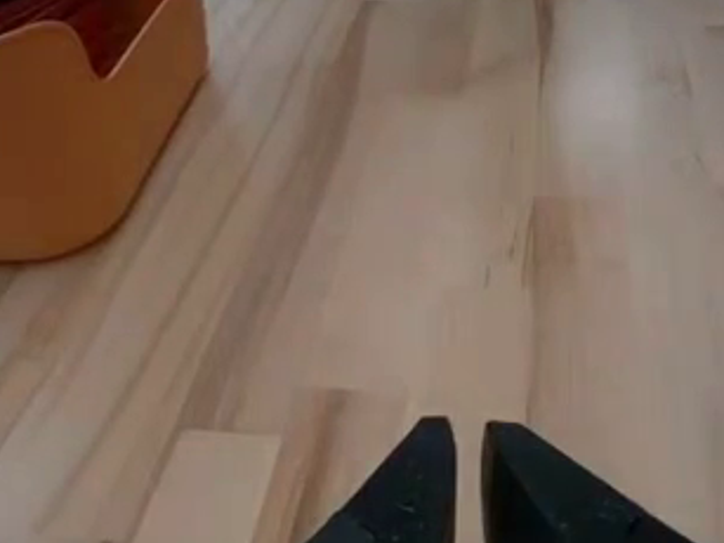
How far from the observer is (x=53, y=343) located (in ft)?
1.144

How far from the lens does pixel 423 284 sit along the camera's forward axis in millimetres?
355

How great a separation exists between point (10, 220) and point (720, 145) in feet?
1.216

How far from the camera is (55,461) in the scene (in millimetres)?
297

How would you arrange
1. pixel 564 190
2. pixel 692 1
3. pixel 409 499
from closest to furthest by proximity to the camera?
pixel 409 499 → pixel 564 190 → pixel 692 1

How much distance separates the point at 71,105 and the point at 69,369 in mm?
118

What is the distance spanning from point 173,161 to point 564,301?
9.71 inches

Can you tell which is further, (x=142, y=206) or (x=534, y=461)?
(x=142, y=206)

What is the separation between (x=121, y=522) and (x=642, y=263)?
250 mm

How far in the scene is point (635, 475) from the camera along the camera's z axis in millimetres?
264

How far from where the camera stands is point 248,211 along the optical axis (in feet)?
1.357

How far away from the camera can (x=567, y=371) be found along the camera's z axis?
1.001 ft

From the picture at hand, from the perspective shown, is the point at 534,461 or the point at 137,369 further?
the point at 137,369

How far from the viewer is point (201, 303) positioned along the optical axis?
0.360 metres

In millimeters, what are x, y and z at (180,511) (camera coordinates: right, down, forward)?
(-65, 86, 274)

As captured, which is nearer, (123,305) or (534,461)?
(534,461)

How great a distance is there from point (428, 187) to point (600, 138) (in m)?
0.107

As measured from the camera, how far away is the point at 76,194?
1.238 ft

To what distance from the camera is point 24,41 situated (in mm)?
319

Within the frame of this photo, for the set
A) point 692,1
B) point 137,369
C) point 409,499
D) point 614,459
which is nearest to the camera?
point 409,499

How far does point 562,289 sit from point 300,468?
14.4 cm

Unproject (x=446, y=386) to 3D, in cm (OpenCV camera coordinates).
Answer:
(3.5, 4.7, 30.6)

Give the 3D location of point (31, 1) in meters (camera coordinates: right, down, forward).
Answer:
(-0.182, -0.148, 0.444)
